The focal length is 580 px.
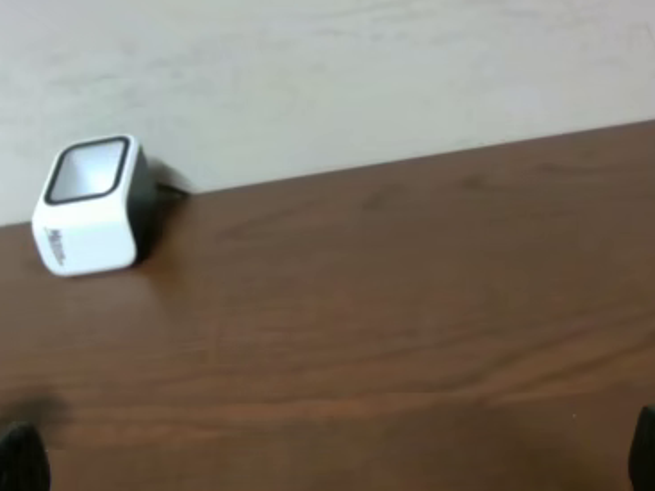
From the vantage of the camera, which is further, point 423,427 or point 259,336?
point 259,336

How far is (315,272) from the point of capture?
44.7 cm

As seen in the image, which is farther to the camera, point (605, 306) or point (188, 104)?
point (188, 104)

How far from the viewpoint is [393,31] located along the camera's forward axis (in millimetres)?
535

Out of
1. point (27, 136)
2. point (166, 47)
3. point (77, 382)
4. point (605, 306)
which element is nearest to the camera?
point (605, 306)

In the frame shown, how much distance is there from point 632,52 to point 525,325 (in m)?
0.342

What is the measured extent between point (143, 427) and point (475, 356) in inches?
7.86

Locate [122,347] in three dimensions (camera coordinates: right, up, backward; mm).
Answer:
(-146, -73, -412)

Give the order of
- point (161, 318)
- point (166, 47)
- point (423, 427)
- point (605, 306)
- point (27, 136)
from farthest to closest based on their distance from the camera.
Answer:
point (27, 136), point (166, 47), point (161, 318), point (605, 306), point (423, 427)

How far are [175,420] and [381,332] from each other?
0.136 meters

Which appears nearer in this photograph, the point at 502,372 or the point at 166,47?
the point at 502,372

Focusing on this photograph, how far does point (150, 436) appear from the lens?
332 mm

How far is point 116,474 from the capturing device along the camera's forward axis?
0.312 metres

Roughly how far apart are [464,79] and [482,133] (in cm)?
5.9

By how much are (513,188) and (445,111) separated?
118mm

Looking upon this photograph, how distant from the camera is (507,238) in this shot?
0.435 meters

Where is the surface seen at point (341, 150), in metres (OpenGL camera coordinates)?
(0.015, 0.097, -0.596)

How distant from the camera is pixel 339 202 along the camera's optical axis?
0.541 metres

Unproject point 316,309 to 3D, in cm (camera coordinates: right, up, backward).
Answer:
(-0.7, -4.5, -40.5)

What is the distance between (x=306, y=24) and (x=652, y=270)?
35.7 centimetres

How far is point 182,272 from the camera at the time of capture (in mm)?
486

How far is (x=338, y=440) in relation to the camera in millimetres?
304

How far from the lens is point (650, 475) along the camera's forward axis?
0.090m
